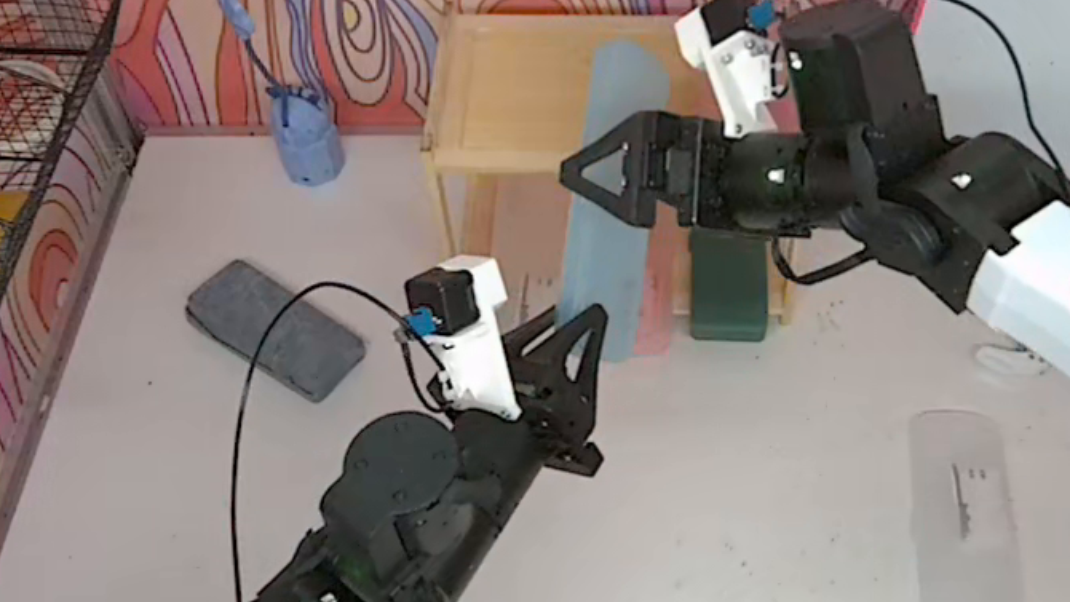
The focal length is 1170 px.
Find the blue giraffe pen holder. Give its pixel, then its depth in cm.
(310, 146), 114.7 cm
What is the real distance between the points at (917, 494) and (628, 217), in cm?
43.9
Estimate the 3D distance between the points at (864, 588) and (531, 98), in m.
0.47
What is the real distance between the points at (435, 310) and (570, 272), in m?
0.14
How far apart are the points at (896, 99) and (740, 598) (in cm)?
47.1
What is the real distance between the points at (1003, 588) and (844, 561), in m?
0.12
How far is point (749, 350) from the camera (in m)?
1.05
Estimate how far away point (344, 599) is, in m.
0.61
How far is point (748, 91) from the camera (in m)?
0.71
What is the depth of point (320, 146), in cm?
115.1
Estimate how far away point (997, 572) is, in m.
0.93
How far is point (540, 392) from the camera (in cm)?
65.8
